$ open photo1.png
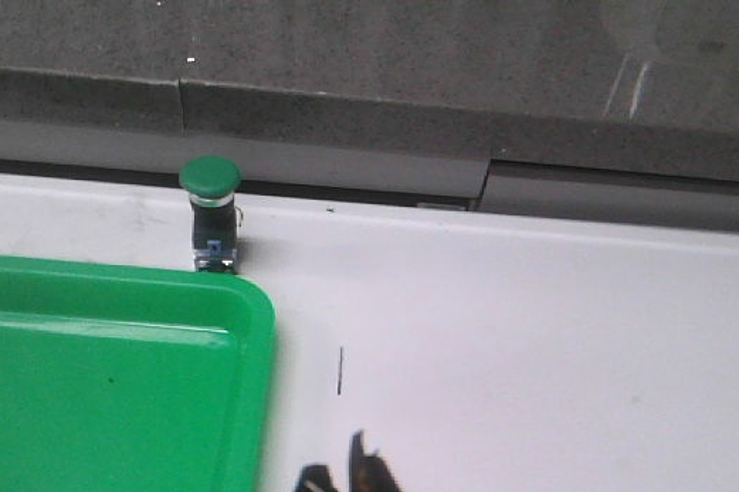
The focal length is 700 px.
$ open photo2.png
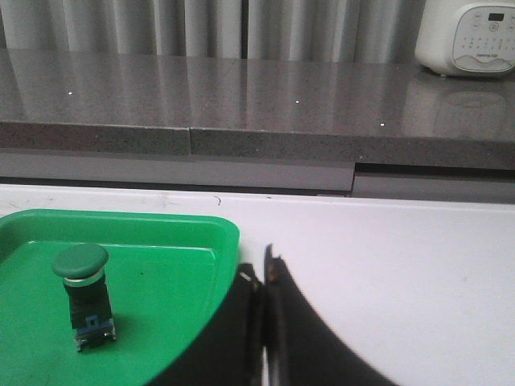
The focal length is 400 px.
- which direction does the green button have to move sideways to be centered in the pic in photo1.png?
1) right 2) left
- 1)
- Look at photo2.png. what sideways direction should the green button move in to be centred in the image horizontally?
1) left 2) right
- 2)
